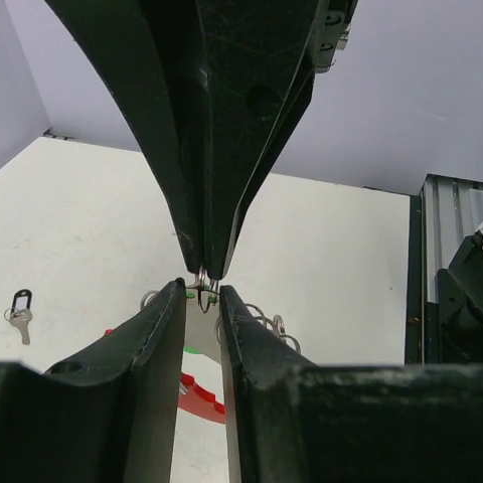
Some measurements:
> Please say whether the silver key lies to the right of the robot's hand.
no
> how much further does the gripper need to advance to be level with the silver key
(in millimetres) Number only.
152
